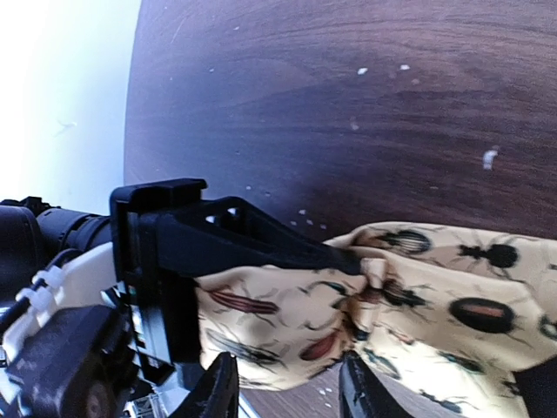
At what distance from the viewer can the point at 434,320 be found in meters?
0.09

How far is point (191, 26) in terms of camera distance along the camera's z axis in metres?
0.27

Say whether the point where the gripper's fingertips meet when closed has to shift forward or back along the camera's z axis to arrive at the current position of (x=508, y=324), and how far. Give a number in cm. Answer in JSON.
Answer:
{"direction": "back", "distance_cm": 2.0}

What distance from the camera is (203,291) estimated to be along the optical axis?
10.5 cm

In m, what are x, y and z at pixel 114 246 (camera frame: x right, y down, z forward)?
(-0.072, 0.017, 0.112)

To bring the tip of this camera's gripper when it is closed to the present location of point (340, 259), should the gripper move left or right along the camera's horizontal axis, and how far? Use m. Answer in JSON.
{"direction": "right", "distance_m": 0.020}

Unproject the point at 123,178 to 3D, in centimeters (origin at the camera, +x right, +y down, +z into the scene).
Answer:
(-40.3, -7.4, 66.9)

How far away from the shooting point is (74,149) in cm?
58.4

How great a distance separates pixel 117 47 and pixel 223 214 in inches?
27.09

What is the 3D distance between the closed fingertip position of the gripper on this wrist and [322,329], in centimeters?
1.9

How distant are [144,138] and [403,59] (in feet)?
1.44

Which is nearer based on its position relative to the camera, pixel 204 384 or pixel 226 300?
pixel 204 384

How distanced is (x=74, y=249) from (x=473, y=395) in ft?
0.65

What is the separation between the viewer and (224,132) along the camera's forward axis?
0.22 meters

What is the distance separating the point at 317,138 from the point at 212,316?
9.7 centimetres

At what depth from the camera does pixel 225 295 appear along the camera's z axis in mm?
100

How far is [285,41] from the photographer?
15.6 centimetres

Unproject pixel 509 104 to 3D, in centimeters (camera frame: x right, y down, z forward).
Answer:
(7.5, -3.4, 7.3)

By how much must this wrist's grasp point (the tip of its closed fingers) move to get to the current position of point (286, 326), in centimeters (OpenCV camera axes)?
(0.0, -1.2, 0.7)

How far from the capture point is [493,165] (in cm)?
8.1

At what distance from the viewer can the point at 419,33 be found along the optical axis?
95 mm

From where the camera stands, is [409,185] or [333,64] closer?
[409,185]

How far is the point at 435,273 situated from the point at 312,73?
4.42 inches

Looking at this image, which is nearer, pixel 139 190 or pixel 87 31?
pixel 139 190

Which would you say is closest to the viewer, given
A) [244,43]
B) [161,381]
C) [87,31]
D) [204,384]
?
[204,384]

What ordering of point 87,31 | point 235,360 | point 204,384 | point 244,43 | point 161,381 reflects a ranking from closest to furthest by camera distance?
1. point 204,384
2. point 235,360
3. point 161,381
4. point 244,43
5. point 87,31

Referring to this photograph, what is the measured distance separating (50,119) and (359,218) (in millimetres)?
733
